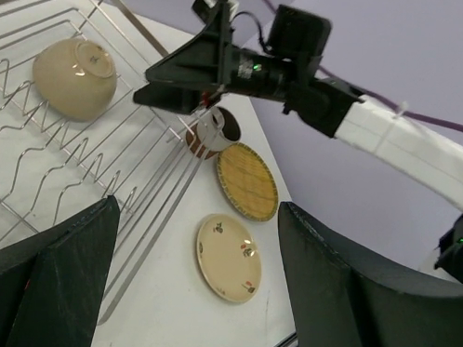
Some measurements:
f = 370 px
straight-line distance the cream speckled plate at x=228, y=255 to the rack at x=6, y=168: 37.3 centimeters.
required jaw opening for the white bowl: 10.7 centimeters.
closer to camera (the cream speckled plate at x=228, y=255 vs the rack): The rack.
the white bowl at x=75, y=77 ↔ the woven plate at x=246, y=180 distance: 41.6 centimeters.
